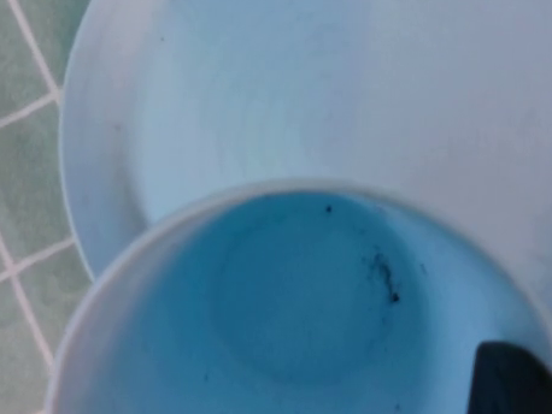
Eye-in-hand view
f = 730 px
(1) I want to know how far the plate @ column 366, row 52 is from the camera.
Solution: 240 mm
(2) The cup @ column 294, row 319 — depth?
Solution: 219 mm
(3) What is the depth value of the surface at column 43, row 232?
Solution: 252 mm
(4) From where this photo was taken, how far away is the surface at column 379, row 0?
Solution: 240 mm
(5) what is distance of the surface at column 350, row 326 to the camera
Solution: 218 mm
(6) At what distance from the camera does the surface at column 511, row 160 appear?
Solution: 233 mm
